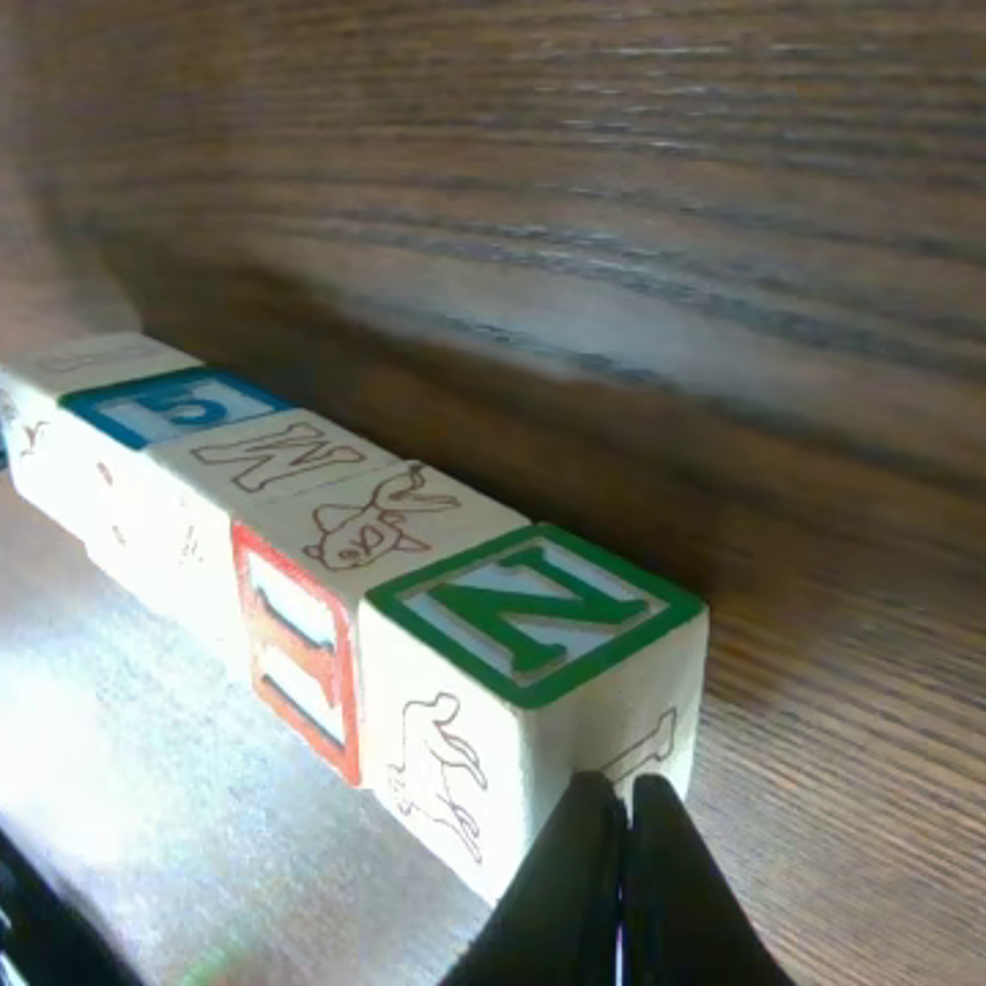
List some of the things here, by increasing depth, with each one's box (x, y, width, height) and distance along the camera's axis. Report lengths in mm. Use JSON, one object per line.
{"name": "wooden alphabet block", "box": [359, 526, 348, 375], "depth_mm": 93}
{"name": "wooden alphabet block", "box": [233, 463, 293, 323], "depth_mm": 111}
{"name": "wooden alphabet block", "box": [101, 408, 296, 271], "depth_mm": 136}

